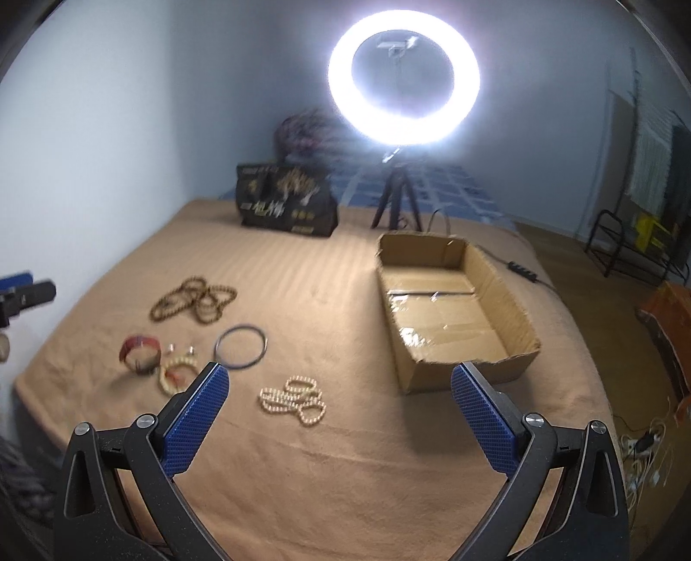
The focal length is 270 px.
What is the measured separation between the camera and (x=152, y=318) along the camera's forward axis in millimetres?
341

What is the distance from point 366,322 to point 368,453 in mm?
176

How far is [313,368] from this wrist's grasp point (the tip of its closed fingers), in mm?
177

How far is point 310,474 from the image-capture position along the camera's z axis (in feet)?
0.646

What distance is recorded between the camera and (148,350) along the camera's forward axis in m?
0.294

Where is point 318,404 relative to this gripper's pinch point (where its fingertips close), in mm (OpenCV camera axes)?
(-23, 84, 126)

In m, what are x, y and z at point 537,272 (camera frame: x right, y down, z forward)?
(0.438, -0.032, 0.473)

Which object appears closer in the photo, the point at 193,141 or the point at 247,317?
the point at 247,317

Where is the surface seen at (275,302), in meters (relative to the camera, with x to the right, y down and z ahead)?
(-0.095, 0.023, 0.380)

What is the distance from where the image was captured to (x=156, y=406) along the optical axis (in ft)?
0.767

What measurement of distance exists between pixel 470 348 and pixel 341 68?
19.55 inches

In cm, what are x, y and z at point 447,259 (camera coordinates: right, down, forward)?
(19.0, -4.9, 44.4)

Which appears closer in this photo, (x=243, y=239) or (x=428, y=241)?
(x=428, y=241)

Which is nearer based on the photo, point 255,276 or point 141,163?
point 255,276

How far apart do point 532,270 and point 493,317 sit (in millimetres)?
259

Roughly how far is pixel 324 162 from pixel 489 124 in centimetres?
110.4

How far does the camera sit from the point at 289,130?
1.080m

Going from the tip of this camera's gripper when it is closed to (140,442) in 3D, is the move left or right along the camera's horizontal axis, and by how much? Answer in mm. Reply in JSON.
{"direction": "left", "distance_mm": 59}

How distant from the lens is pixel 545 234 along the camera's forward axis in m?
1.439

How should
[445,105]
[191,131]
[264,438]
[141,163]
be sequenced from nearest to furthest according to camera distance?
[264,438] → [445,105] → [141,163] → [191,131]

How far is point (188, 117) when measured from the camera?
0.575 m

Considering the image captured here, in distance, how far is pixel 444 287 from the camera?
405 mm

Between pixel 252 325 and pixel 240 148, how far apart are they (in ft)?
2.802

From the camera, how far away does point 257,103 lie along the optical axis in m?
0.900

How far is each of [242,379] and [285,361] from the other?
0.056 metres

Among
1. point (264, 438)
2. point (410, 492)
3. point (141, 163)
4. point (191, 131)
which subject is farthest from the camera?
point (191, 131)

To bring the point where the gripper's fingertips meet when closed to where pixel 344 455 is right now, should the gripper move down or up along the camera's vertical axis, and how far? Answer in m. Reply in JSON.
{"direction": "down", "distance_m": 0.121}
